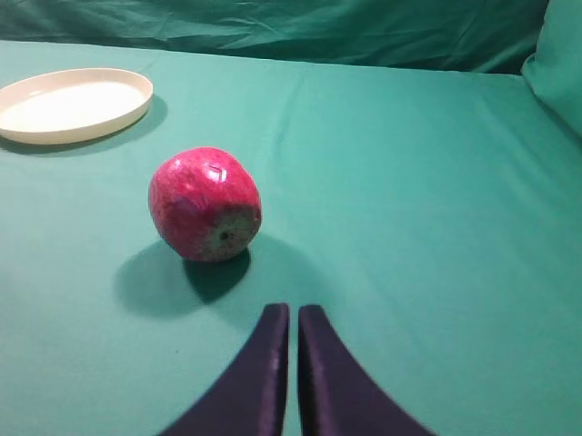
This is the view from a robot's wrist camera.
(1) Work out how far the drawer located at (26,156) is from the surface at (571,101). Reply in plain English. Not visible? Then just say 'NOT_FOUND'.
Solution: NOT_FOUND
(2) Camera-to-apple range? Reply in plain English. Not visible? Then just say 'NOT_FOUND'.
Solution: About 28.5 cm from the camera.
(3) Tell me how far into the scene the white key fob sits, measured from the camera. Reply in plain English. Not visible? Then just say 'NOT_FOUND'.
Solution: NOT_FOUND
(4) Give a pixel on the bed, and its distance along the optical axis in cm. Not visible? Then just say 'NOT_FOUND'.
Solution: NOT_FOUND
